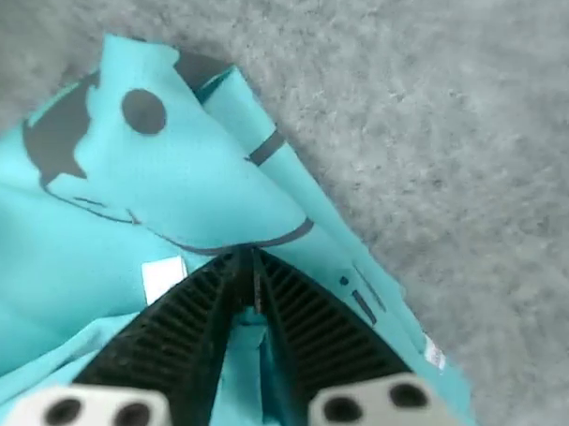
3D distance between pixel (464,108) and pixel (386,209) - 4.2 cm.
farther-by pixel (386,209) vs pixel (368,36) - 2.5 cm.
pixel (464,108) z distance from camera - 13.8 cm.
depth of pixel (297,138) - 14.1 cm.
